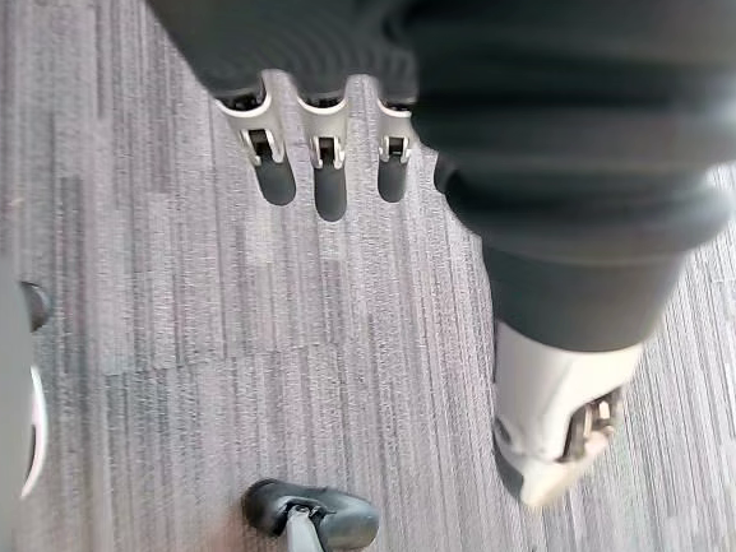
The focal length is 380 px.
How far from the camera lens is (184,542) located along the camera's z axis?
0.529 m

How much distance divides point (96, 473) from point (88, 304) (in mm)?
219

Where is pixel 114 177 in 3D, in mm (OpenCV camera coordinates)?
(-352, -136, 556)

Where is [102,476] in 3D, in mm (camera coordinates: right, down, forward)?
(-343, 260, 510)

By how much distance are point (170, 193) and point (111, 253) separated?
113 millimetres

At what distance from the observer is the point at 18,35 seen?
1.768ft

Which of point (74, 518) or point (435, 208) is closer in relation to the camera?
point (74, 518)

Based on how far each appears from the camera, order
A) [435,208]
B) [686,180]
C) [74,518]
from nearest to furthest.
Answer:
[686,180] < [74,518] < [435,208]

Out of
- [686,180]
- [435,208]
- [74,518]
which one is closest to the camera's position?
[686,180]

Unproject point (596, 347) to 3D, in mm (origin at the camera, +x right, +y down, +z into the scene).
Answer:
(40, 13, 65)

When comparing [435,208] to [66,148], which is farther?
[435,208]

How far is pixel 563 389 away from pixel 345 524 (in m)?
0.586

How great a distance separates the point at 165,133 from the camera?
58.0 cm

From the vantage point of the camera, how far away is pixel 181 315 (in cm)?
56.0

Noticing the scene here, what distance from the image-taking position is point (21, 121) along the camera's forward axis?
52.9 cm

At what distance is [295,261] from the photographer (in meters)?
0.614

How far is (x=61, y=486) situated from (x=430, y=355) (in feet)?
1.752

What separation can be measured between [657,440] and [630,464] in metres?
0.095

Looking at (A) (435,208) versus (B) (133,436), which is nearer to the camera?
(B) (133,436)

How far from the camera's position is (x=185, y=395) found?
21.52 inches

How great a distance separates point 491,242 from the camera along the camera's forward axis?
60 millimetres

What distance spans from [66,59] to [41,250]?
0.269m

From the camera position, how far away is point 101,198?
0.548 m
